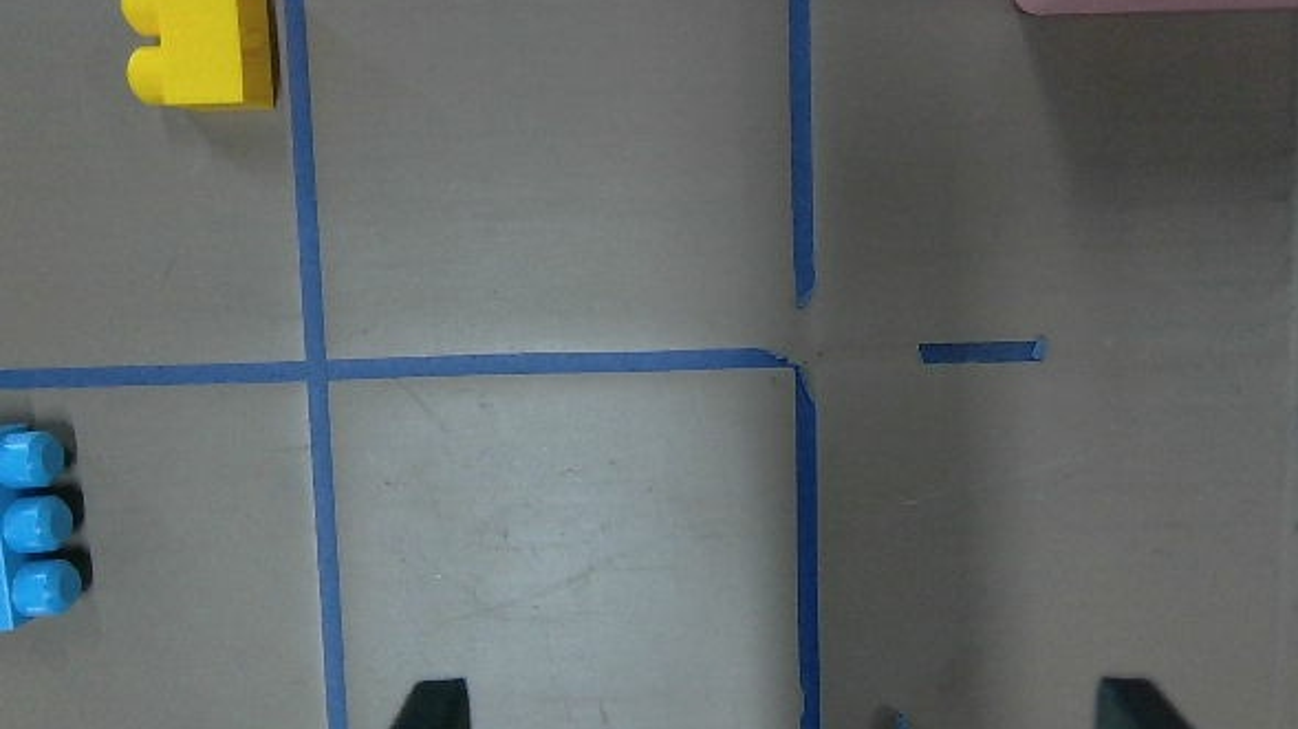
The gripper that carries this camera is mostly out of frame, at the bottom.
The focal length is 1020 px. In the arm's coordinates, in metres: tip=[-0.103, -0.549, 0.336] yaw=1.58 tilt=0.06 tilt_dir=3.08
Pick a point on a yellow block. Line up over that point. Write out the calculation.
Yellow block: at (208, 5)
Going straight down, the gripper lands at: (739, 408)
Error right in the picture ≈ -0.236 m
Error up in the picture ≈ 0.191 m
Picture right, in the arm's axes = (cos(yaw), sin(yaw)) = (cos(1.58), sin(1.58)) = (-0.009, 1.000)
Picture up, in the arm's axes = (-sin(yaw), cos(yaw)) = (-1.000, -0.009)
Move = error right · picture right + error up · picture up = -0.236 · (-0.009, 1.000) + 0.191 · (-1.000, -0.009) = (-0.189, -0.238) m
New position = tip + move = (-0.103, -0.549) + (-0.189, -0.238) = (-0.292, -0.787) m
Distance to move = √((-0.189)² + (-0.238)²) = 0.304 m
Lined up already (within 0.02 m)? 0.304 ≥ 0.02, so no
